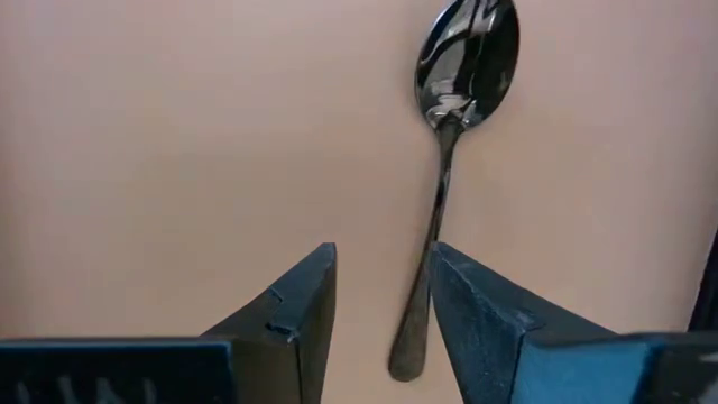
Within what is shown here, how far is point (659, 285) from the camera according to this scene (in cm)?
19.2

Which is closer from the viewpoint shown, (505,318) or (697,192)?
(505,318)

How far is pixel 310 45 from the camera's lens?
0.152m

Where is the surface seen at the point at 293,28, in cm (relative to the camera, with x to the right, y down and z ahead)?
(-2.6, -7.0, 15.1)

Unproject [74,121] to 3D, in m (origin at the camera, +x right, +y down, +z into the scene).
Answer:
(-0.121, -0.033, 0.155)

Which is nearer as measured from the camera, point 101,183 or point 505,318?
point 505,318

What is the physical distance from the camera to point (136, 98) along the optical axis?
0.154 metres

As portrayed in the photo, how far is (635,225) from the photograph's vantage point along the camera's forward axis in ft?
0.600

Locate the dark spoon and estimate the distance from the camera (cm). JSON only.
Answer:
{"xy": [449, 168], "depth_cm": 16.7}

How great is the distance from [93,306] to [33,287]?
0.028 metres

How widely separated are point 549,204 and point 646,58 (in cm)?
7.9

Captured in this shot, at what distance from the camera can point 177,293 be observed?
0.177m

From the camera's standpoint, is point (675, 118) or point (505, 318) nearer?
point (505, 318)

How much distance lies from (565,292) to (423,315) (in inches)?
2.98

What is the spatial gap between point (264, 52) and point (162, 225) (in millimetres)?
91

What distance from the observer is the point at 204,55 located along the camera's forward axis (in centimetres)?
15.1

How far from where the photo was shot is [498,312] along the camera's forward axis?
66mm

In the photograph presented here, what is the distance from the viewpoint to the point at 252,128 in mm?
159
